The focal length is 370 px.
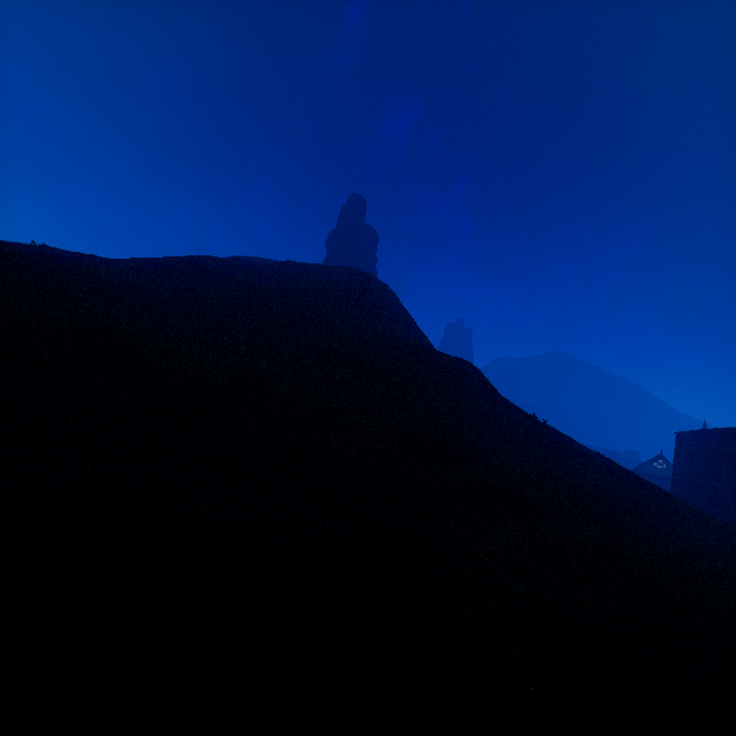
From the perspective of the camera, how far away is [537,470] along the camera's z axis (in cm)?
2272

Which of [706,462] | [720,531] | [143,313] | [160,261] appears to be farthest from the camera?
[706,462]

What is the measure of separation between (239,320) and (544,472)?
2318cm

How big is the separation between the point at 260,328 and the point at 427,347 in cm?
1361

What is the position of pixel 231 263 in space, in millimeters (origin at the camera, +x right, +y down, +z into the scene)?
(-15171, -11586, 40969)

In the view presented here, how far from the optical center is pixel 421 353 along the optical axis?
28.8 metres

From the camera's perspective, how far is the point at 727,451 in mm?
40094

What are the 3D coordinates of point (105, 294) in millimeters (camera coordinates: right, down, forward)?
(-15330, -4260, 21469)

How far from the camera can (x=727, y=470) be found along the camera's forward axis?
130 feet

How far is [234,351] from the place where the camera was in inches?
871

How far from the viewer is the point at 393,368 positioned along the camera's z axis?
81.5ft

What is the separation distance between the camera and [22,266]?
18.3 meters

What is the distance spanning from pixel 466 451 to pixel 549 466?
961cm

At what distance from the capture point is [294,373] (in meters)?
21.7

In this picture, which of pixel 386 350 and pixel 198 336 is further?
pixel 386 350

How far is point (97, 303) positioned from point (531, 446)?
30095 mm

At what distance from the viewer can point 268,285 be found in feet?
119

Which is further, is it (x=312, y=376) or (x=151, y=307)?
(x=151, y=307)

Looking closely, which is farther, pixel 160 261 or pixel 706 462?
pixel 706 462

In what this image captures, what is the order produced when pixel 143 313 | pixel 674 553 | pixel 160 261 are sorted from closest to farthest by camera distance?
pixel 674 553 → pixel 143 313 → pixel 160 261

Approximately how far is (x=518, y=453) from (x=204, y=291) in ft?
89.3

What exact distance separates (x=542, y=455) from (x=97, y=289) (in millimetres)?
31610

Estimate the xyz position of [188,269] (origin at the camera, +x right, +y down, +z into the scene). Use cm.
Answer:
(-1692, -924, 3459)
